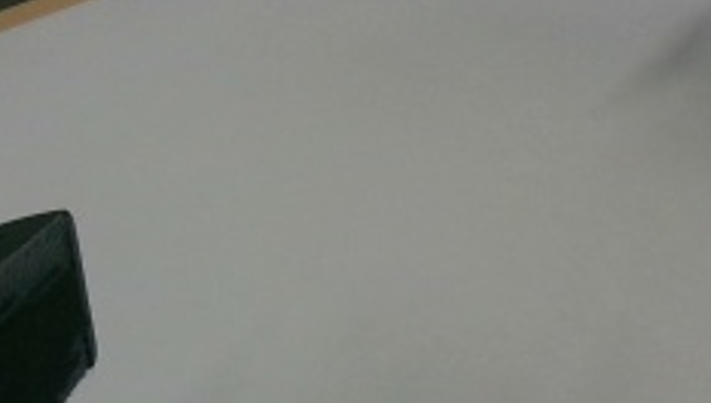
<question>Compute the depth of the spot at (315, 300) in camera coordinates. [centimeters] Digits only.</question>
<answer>20.1</answer>
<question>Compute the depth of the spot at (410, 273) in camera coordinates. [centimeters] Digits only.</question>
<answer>20.8</answer>
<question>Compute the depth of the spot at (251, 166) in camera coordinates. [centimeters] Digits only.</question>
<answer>26.5</answer>
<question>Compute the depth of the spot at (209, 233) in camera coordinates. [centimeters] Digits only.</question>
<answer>23.2</answer>
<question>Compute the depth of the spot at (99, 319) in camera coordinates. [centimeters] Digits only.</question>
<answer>20.1</answer>
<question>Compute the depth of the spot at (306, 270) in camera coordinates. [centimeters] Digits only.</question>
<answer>21.2</answer>
